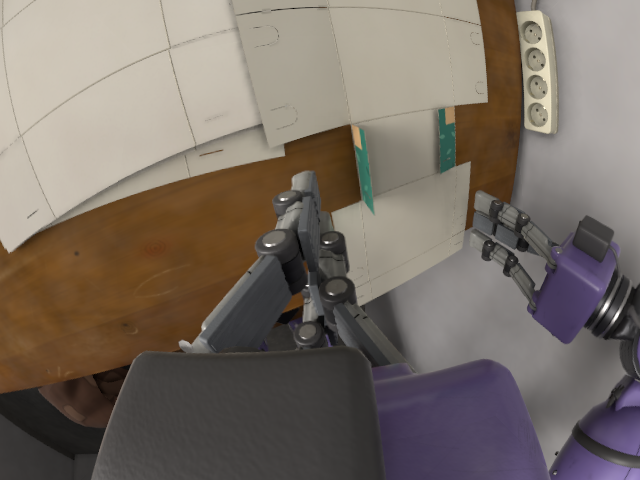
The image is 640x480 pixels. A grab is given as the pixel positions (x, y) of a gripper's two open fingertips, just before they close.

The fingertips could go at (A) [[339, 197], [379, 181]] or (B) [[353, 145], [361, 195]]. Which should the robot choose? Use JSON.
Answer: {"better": "A", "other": "too_narrow"}

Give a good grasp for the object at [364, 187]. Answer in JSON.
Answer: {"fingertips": [[342, 172], [371, 162]]}

